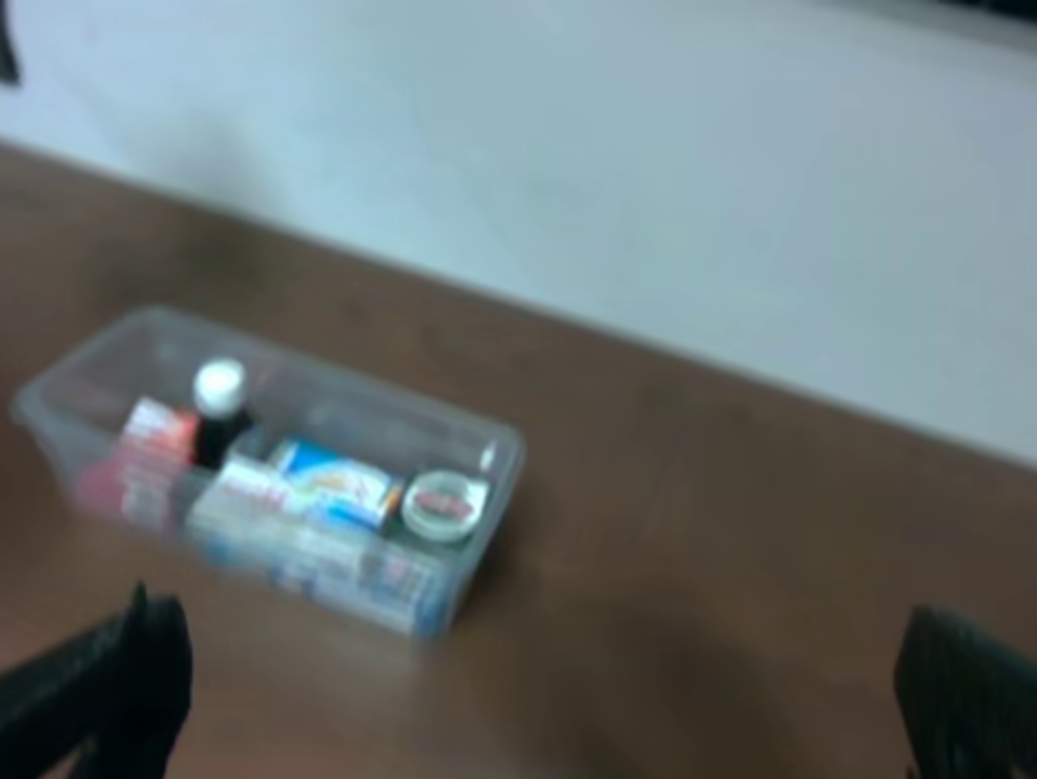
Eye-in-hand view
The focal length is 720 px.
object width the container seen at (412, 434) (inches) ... 6
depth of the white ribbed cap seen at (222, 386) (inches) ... 19
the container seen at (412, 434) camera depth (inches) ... 22
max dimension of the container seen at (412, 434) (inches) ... 13
